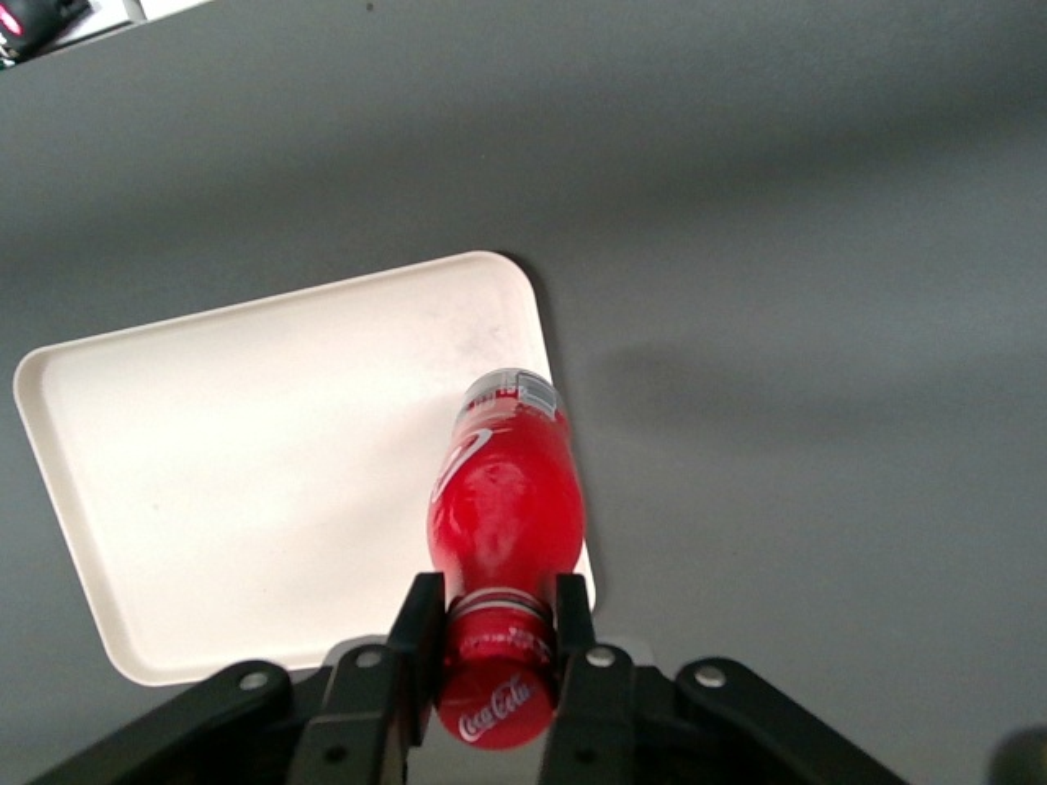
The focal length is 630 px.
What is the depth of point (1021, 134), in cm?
35.3
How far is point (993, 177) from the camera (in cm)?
35.8
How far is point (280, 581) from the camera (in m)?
0.455
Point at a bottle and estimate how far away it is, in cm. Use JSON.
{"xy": [507, 511], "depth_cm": 17.6}
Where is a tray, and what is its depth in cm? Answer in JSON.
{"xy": [238, 457], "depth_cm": 43.8}
